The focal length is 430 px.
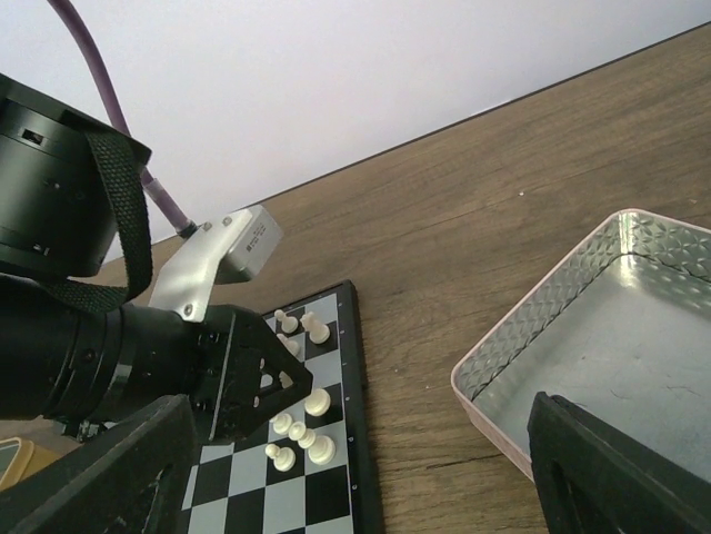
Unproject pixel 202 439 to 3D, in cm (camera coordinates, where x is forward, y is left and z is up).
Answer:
(19.6, 6.8, -7.9)

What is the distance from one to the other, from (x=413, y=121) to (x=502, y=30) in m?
0.146

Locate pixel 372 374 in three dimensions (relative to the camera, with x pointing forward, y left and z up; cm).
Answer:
(34.7, -1.6, -8.6)

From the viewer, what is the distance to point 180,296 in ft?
0.756

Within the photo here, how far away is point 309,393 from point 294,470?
0.060 m

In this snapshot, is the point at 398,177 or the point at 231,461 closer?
the point at 231,461

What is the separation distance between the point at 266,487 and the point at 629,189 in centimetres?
36.9

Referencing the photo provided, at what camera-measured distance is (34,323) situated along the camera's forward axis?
0.531 ft

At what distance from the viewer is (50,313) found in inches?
6.62

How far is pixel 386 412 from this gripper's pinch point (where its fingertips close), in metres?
0.238

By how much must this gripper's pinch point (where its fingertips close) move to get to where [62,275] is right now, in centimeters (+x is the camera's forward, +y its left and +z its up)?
(6.3, 10.9, 3.1)

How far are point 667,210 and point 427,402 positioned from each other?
0.235 m

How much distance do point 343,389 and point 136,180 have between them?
0.221 meters

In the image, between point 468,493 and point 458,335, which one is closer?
point 468,493

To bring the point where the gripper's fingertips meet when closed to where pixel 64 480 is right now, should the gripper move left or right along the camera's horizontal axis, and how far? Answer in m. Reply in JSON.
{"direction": "left", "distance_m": 0.041}

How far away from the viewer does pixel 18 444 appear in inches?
15.68

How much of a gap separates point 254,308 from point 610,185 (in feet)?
1.187

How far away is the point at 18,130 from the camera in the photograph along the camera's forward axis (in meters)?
0.144

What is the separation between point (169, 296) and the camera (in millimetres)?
238

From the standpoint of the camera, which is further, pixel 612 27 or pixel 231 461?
pixel 612 27

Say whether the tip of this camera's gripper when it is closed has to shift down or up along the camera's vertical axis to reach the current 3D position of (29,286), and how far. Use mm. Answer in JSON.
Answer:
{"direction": "up", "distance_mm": 27}

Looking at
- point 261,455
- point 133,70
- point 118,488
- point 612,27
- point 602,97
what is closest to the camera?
point 118,488

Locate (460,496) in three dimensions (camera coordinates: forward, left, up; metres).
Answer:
(0.261, -0.065, -0.139)

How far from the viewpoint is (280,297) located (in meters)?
0.464

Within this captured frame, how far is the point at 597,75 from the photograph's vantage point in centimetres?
48.2

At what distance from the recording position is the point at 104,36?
0.504 m

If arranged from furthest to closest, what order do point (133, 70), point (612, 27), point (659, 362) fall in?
point (133, 70), point (612, 27), point (659, 362)
